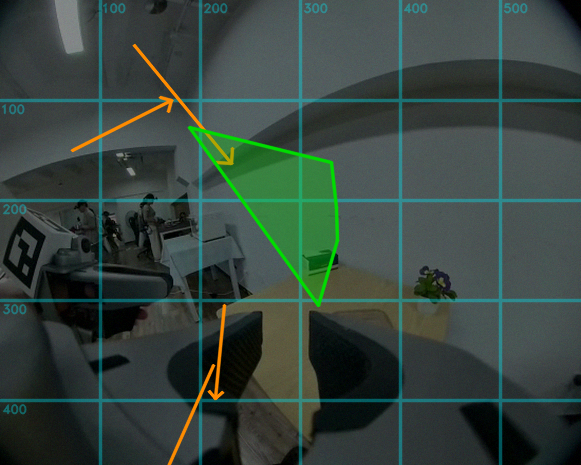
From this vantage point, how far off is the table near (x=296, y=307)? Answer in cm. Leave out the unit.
50.7
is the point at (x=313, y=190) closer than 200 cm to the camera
yes
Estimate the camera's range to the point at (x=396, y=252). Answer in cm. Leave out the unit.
58.9
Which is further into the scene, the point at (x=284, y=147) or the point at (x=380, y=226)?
point at (x=284, y=147)
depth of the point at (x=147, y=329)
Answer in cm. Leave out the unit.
109.5
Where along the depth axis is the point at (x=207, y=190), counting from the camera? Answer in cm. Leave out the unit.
210.6
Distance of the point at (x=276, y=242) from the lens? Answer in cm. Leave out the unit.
115.8
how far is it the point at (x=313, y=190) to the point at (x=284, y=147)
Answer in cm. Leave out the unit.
34.3
